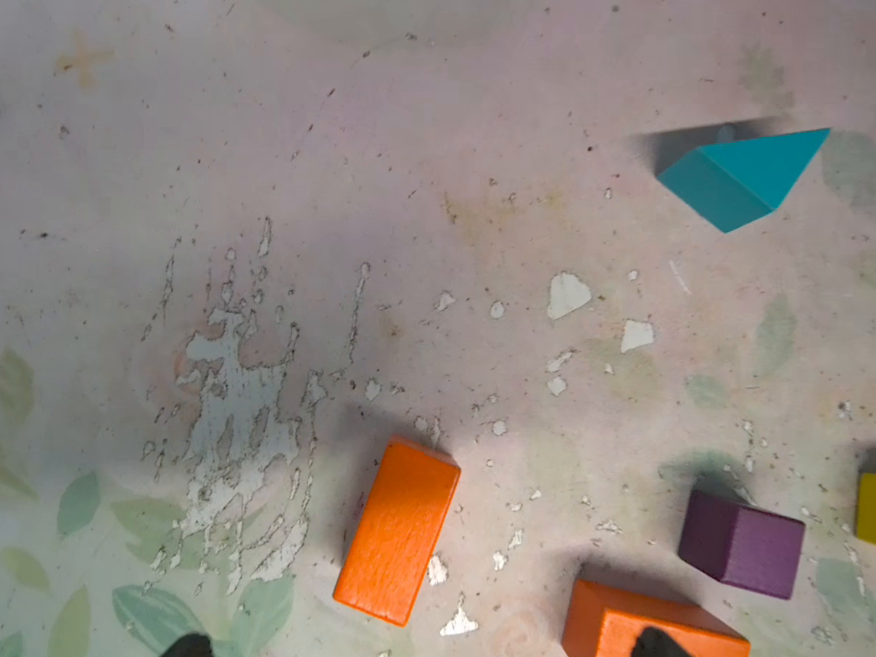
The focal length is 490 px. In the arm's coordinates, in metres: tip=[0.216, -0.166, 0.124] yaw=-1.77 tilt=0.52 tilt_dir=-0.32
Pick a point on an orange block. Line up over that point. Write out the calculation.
Orange block: at (418, 476)
Going straight down, the gripper lands at: (409, 505)
Gap right in the image ~ 0.003 m
Gap up in the image ~ 0.010 m
Image right, in the arm's axes = (cos(yaw), sin(yaw)) = (cos(-1.77), sin(-1.77)) = (-0.198, -0.980)
Image up, in the arm's axes = (-sin(yaw), cos(yaw)) = (0.980, -0.198)
Move = gap right * image right + gap up * image up = 0.003 * (-0.198, -0.980) + 0.010 * (0.980, -0.198) = (0.009, -0.005) m
New position = tip + move = (0.216, -0.166) + (0.009, -0.005) = (0.225, -0.171) m
Length of the move = sqrt(0.009**2 + (-0.005)**2) = 0.010 m
Lined up before moving (within 0.02 m)? 0.010 < 0.02, so yes
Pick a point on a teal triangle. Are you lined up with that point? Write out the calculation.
Teal triangle: at (766, 162)
Going straight down, the gripper lands at: (409, 505)
Gap right in the image ~ 0.138 m
Gap up in the image ~ 0.122 m
Image right, in the arm's axes = (cos(yaw), sin(yaw)) = (cos(-1.77), sin(-1.77)) = (-0.198, -0.980)
Image up, in the arm's axes = (-sin(yaw), cos(yaw)) = (0.980, -0.198)
Move = gap right * image right + gap up * image up = 0.138 * (-0.198, -0.980) + 0.122 * (0.980, -0.198) = (0.092, -0.159) m
New position = tip + move = (0.216, -0.166) + (0.092, -0.159) = (0.308, -0.325) m
Length of the move = sqrt(0.092**2 + (-0.159)**2) = 0.184 m
Lined up (within 0.02 m)? 0.184 >= 0.02, so no
